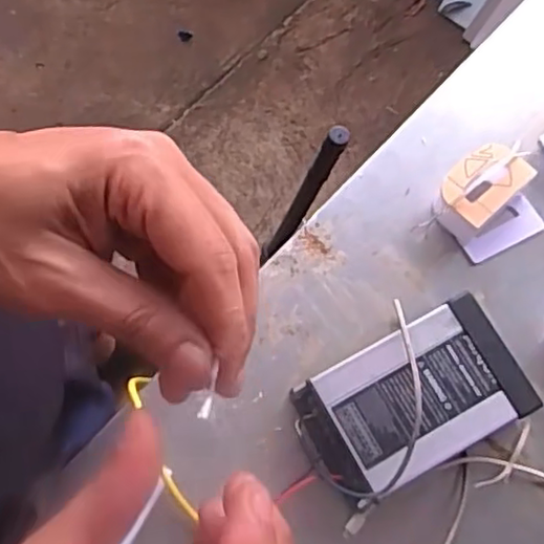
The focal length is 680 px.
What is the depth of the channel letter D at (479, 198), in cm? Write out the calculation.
Edges: (520, 154), (447, 230)
Real size ≈ 9.9 cm
Apparent size = √((520 - 447)² + (230 - 154)²) = 105 px
Depth = focal length · real size / apparent size = 680 · 9.9 / 105 = 64.1 cm
